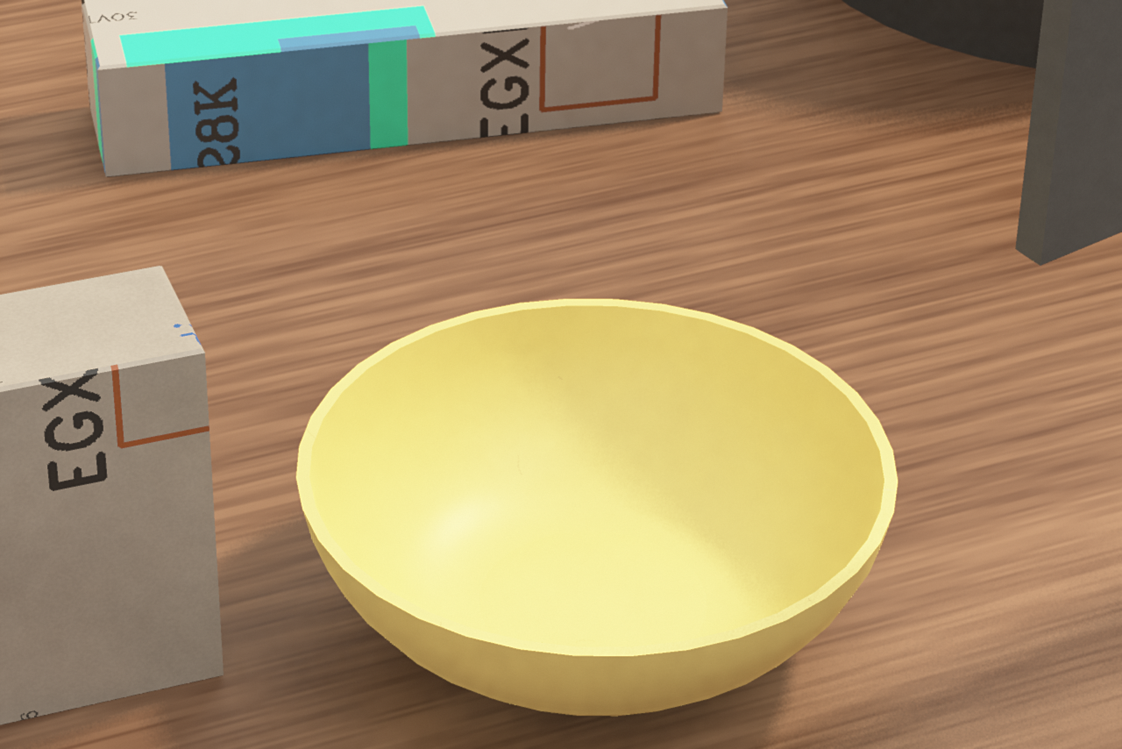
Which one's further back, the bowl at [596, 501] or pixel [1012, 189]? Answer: Pixel [1012, 189].
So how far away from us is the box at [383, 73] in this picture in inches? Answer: It's 36.2in away.
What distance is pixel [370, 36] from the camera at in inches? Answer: Looks like 36.0in.
